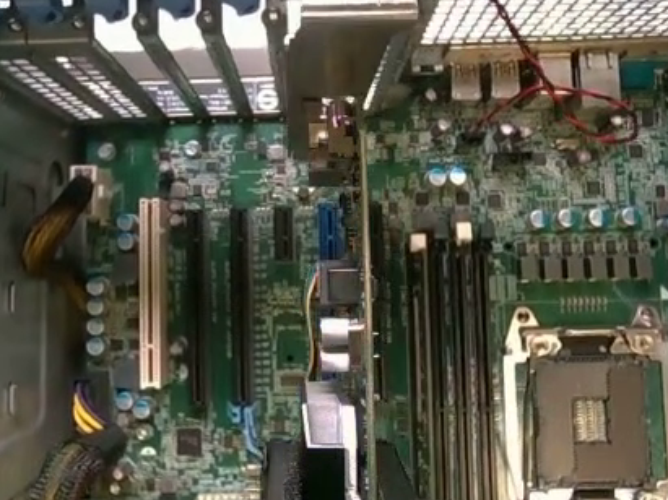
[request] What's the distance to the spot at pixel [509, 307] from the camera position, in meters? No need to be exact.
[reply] 0.30 meters
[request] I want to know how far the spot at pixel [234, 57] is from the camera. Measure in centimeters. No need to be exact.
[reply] 22 centimeters
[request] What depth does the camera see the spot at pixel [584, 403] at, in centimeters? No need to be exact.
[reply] 30 centimeters
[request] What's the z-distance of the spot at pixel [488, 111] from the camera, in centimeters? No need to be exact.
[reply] 31 centimeters
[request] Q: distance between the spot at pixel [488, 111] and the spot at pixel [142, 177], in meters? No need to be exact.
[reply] 0.17 meters
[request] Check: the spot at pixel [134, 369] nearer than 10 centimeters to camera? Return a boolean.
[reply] false
